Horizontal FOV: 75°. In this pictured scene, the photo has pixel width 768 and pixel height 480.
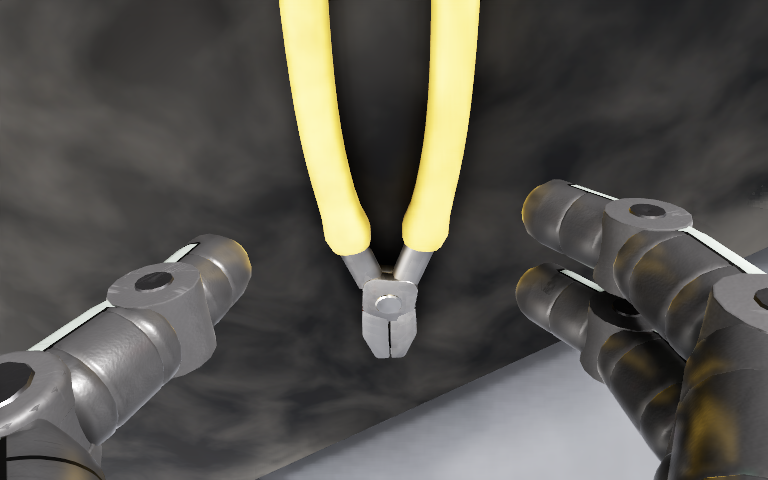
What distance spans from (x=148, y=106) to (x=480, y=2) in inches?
4.26

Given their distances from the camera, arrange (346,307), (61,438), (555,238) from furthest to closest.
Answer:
(346,307) > (555,238) > (61,438)

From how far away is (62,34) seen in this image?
14.5cm

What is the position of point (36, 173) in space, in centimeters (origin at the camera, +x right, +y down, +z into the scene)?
(-12.3, -2.4, 17.7)

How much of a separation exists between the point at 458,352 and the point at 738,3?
0.606ft

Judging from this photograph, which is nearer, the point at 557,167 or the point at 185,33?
the point at 185,33

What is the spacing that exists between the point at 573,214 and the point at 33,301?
23.0 centimetres

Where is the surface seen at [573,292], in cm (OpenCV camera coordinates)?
(4.5, 1.2, 11.8)

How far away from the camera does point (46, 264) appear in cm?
20.7

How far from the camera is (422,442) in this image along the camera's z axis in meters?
0.301

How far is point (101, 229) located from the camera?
0.195 m

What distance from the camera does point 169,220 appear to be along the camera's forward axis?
19.4cm

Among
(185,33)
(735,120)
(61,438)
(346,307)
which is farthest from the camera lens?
(346,307)

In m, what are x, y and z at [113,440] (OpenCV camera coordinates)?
(-0.170, 0.126, 0.313)

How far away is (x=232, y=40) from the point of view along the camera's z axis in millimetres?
148

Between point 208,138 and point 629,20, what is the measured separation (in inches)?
5.43

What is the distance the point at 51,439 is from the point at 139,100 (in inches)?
4.76

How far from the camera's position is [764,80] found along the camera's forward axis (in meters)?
0.163

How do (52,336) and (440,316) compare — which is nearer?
(52,336)

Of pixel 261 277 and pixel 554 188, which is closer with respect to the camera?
pixel 554 188

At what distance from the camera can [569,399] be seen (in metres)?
0.255

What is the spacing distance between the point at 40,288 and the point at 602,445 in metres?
0.262

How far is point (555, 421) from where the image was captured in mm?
253
